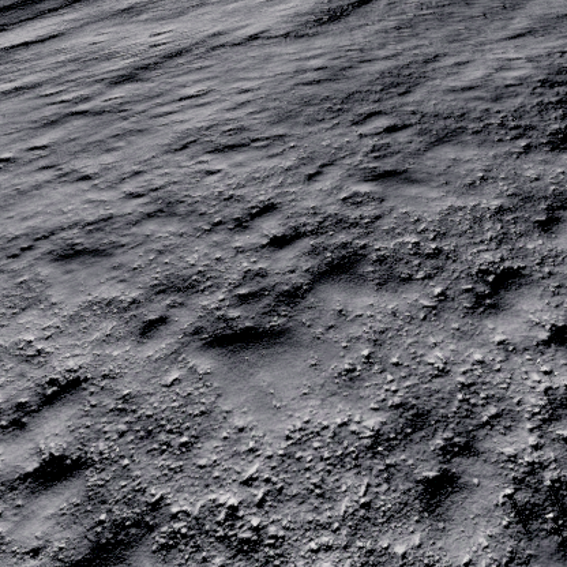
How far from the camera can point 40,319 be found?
6.99 meters

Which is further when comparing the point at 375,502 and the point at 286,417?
the point at 286,417

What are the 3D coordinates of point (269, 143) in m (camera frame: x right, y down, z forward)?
(-0.33, -3.28, 9.81)

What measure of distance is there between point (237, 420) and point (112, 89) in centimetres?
1589

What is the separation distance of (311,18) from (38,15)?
44068 millimetres

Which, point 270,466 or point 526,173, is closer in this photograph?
point 270,466

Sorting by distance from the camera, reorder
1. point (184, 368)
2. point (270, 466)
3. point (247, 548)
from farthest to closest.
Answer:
1. point (184, 368)
2. point (270, 466)
3. point (247, 548)

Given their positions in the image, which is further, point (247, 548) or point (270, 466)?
point (270, 466)

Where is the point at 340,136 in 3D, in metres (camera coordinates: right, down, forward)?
(1.26, -3.28, 9.30)

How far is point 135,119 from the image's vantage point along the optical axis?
1311cm

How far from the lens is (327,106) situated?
34.9 ft

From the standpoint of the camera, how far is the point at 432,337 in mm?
5218

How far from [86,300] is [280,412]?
389 centimetres

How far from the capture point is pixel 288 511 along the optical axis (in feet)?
14.1

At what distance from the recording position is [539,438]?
422 centimetres

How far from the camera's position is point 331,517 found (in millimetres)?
4176

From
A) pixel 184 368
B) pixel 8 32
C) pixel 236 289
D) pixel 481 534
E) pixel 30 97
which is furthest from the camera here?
pixel 8 32

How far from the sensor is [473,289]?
18.2 ft

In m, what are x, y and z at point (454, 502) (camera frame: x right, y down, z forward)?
(1.50, 1.87, 4.03)

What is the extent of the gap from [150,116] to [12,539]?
11.3 meters

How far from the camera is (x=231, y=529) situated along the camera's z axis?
4296 mm

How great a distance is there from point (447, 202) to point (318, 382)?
3758mm

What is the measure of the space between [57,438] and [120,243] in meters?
3.70
